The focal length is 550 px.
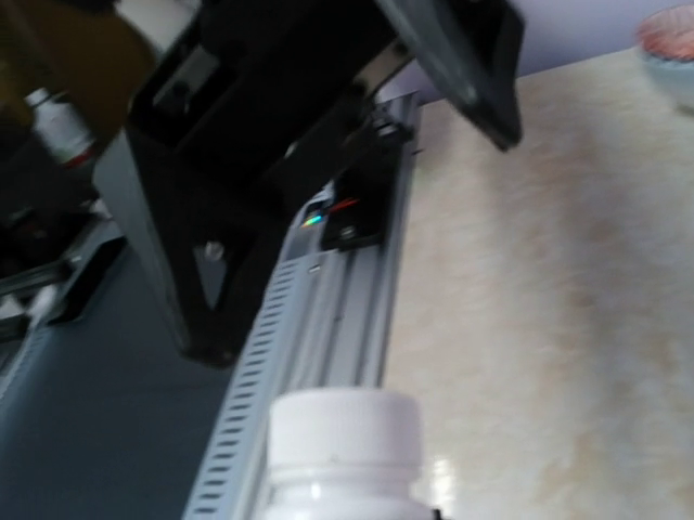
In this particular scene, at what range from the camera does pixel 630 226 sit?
0.386 meters

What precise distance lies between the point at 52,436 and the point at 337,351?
0.990 ft

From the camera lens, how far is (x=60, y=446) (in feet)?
1.536

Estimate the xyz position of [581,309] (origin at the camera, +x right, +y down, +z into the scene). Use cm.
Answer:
(16.0, 3.3, 35.1)

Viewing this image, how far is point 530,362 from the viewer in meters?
0.338

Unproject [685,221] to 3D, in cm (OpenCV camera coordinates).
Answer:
(25.1, -2.8, 36.4)

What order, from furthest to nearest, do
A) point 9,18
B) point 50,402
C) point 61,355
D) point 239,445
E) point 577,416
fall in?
point 9,18 > point 61,355 > point 50,402 > point 239,445 > point 577,416

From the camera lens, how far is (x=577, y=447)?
0.924ft

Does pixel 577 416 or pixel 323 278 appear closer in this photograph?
pixel 577 416

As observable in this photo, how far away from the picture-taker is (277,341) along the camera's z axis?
0.457 m

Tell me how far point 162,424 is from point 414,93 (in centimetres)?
53.1

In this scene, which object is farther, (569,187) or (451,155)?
(451,155)

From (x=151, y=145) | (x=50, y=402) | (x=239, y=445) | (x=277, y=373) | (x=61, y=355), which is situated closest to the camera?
(x=151, y=145)

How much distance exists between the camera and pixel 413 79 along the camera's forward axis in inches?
28.50

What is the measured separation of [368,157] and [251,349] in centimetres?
26.5

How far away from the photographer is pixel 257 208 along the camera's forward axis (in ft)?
0.609

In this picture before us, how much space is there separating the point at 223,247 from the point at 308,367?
25.2cm

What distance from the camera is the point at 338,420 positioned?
0.082m

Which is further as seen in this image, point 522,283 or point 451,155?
point 451,155

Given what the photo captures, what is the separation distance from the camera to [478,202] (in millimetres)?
489

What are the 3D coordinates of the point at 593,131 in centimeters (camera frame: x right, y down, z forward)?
(24.2, -12.3, 49.6)

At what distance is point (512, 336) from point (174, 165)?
269 millimetres

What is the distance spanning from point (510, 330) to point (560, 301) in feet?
0.134
